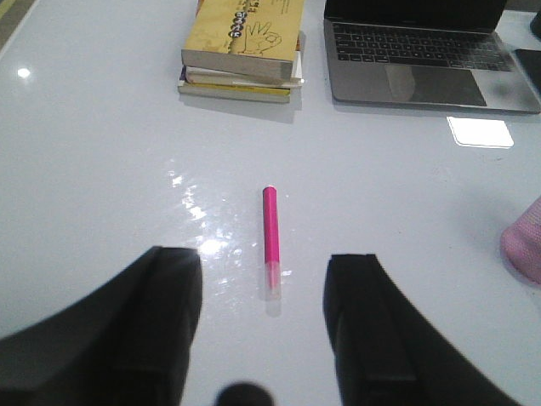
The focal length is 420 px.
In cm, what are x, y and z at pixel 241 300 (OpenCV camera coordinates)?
(-2.8, 9.2, 40.2)

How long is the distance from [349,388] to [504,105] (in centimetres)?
62.7

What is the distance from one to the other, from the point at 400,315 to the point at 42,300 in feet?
1.260

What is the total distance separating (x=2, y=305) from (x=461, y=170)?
0.518m

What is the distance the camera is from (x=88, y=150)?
49.4 cm

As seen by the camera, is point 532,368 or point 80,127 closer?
point 532,368

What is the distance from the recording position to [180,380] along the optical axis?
0.089m

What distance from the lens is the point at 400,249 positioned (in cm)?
45.0

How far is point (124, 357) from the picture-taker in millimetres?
79

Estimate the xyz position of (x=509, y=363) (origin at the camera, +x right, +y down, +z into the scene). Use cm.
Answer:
(21.7, 14.6, 39.0)

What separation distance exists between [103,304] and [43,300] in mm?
355

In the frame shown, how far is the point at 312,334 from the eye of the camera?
0.389m

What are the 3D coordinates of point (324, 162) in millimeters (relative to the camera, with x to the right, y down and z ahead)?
(67, -50, 514)

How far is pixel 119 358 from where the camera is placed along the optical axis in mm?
79

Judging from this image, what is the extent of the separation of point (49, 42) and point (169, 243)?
396 millimetres

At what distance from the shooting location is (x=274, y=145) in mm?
524

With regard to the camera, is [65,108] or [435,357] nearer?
[435,357]

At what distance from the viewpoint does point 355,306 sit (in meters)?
0.091

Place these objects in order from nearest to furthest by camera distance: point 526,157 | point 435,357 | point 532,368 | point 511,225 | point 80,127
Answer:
point 435,357 < point 532,368 < point 511,225 < point 80,127 < point 526,157

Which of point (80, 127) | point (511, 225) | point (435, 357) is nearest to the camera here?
point (435, 357)

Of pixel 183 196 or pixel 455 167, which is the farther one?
pixel 455 167

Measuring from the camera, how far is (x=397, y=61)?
2.087 feet

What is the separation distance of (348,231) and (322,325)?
111 millimetres
